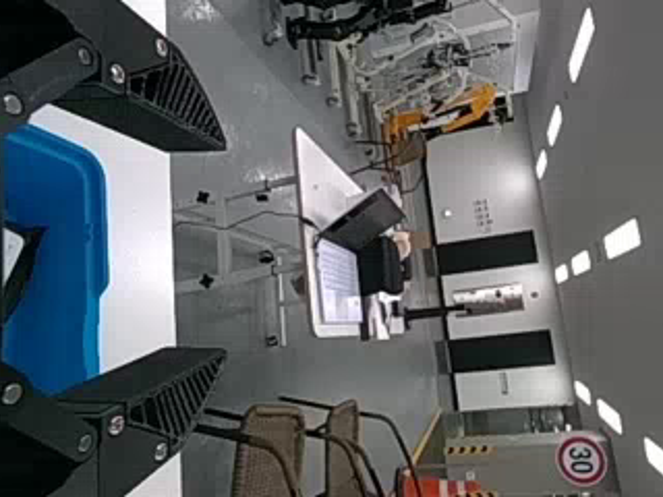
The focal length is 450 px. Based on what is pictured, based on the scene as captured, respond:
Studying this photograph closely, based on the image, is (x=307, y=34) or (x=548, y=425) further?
(x=548, y=425)

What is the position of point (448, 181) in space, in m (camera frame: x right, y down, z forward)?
(2.058, -1.179, 7.692)

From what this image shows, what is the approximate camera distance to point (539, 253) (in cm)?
717.2

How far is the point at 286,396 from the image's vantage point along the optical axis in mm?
2577

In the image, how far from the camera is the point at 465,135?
762.4 centimetres

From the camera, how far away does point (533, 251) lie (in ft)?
23.670

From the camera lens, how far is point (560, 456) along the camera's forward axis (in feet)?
16.301

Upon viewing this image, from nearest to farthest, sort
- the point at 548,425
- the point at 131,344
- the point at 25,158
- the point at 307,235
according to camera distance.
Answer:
the point at 25,158
the point at 131,344
the point at 307,235
the point at 548,425

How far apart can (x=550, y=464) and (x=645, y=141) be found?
3764mm

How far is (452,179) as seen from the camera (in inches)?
301.90

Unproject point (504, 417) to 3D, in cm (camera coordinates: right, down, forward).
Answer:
(292.1, 285.2, 729.8)

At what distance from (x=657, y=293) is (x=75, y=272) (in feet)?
14.443

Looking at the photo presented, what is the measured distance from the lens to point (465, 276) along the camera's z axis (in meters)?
7.595

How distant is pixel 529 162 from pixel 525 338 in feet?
9.807

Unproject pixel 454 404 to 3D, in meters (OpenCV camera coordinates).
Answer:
(2.145, 2.713, 7.601)

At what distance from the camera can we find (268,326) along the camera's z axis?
2.487 m

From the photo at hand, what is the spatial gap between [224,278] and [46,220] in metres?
0.998

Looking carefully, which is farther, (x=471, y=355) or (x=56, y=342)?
(x=471, y=355)

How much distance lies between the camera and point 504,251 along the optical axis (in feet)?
24.214

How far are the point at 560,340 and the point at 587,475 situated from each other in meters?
2.638

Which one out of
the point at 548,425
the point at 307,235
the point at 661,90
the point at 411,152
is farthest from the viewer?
the point at 548,425

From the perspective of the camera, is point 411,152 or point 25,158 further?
point 411,152

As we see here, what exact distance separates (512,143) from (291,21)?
5.275 meters
